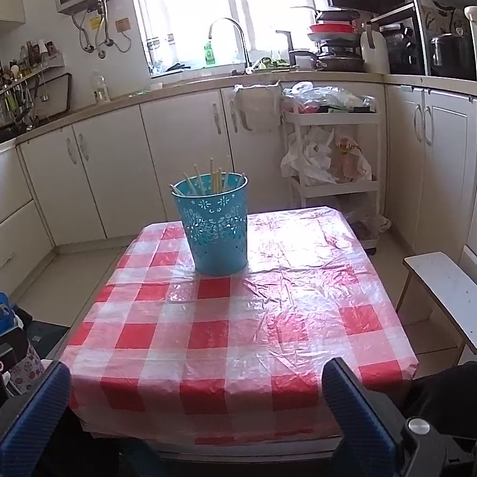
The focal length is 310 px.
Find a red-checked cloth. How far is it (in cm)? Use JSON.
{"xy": [182, 357], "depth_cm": 40.7}
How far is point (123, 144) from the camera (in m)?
1.35
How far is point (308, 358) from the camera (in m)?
0.36
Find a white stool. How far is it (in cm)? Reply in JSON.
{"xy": [447, 293], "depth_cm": 59.8}
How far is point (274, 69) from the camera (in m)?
1.12
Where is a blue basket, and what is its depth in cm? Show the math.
Pixel: (215, 221)
Endpoints: (183, 224), (247, 224)
Size in pixels = 247 - 183 = 64 px
Real size ≈ 10.9 cm
Distance = focal length * real size / size in pixels = 310 * 10.9 / 64 = 52.8 cm
